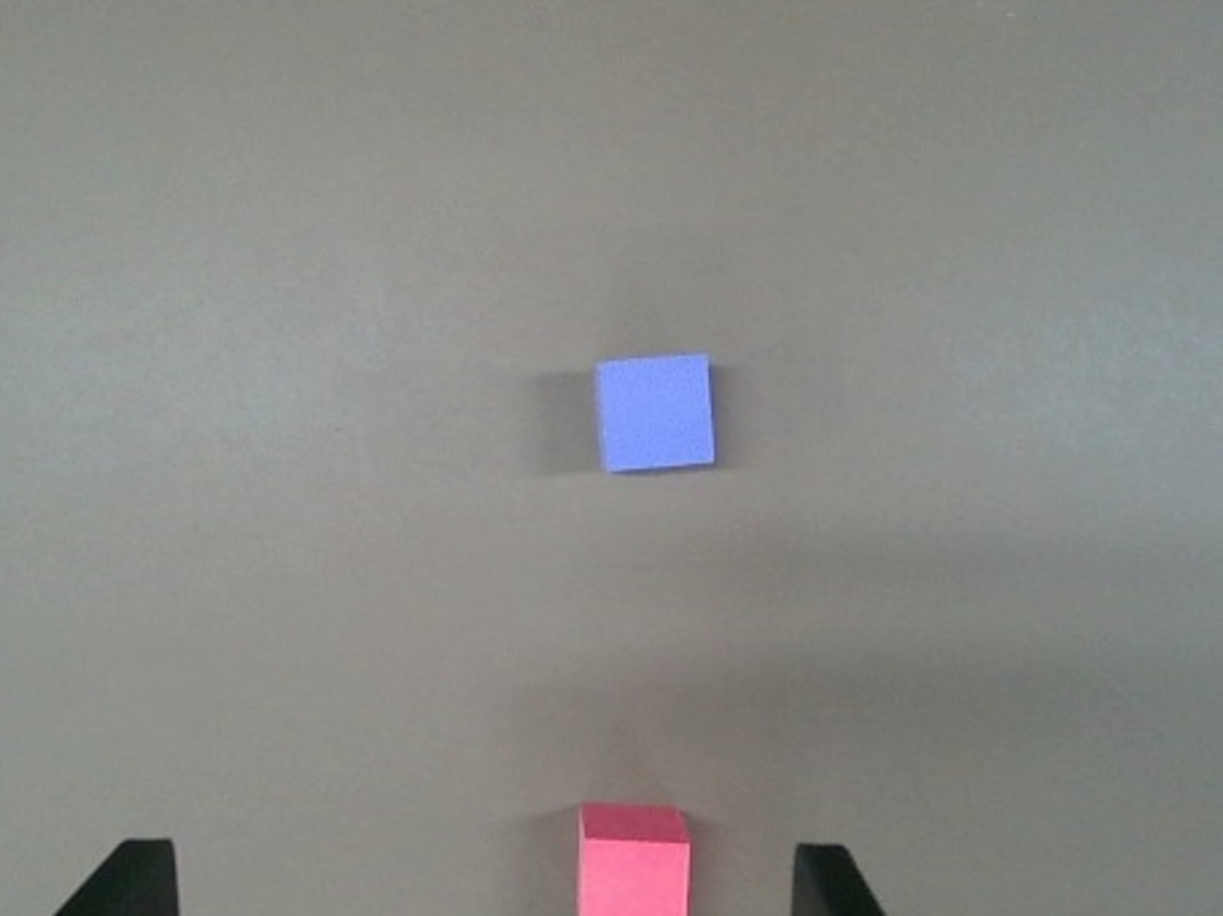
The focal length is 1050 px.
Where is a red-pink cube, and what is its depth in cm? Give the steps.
Pixel: (634, 847)
Edge pixels: (580, 875), (688, 875)
Size in pixels = 688 - 580 = 108 px
Physical size ≈ 6.2 cm
Depth = focal length * physical size / size in pixels = 1050 * 6.2 / 108 = 60.3 cm
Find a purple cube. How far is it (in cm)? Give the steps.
Pixel: (658, 418)
Edge pixels: (652, 355), (658, 468)
Size in pixels = sqrt((658 - 652)^2 + (468 - 355)^2) = 113 px
Physical size ≈ 6.2 cm
Depth = focal length * physical size / size in pixels = 1050 * 6.2 / 113 = 57.6 cm
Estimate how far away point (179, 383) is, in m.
0.634
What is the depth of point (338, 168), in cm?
62.5
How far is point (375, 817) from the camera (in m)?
0.654
